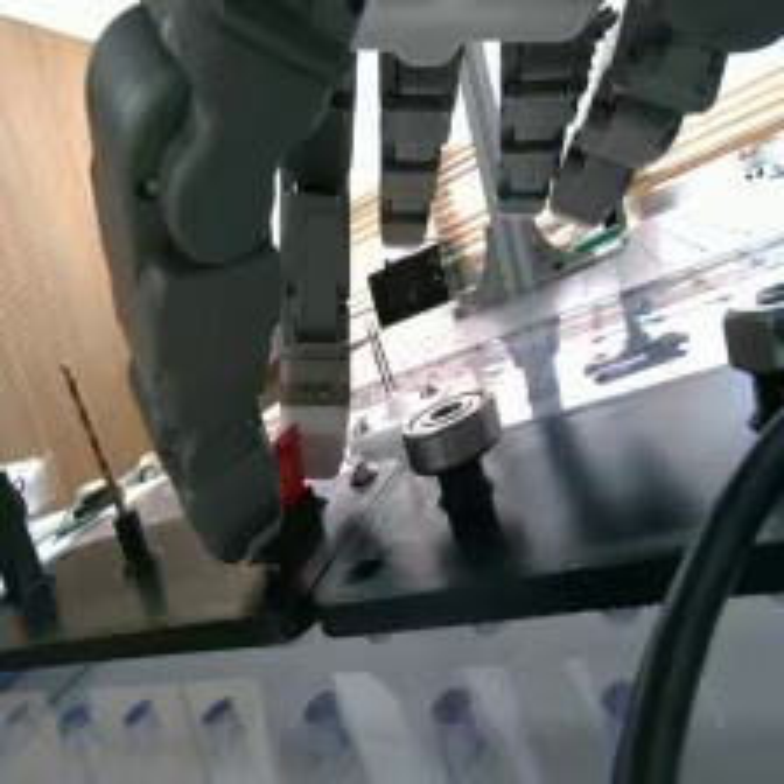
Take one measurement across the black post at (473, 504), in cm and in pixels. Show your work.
Physical size ≈ 1.1 cm
Endpoints: (442, 510), (491, 501)
Size in pixels = √((491 - 442)² + (510 - 501)²) = 50 px
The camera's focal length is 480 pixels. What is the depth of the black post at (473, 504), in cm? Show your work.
Distance from the camera = focal length · physical size / size in pixels = 480 · 1.1 / 50 = 10.6 cm
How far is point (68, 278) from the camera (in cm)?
243.1
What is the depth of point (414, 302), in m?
2.576
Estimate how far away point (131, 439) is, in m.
2.707
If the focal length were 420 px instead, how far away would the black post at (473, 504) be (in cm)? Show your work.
Distance from the camera = focal length · physical size / size in pixels = 420 · 1.1 / 50 = 9.2 cm
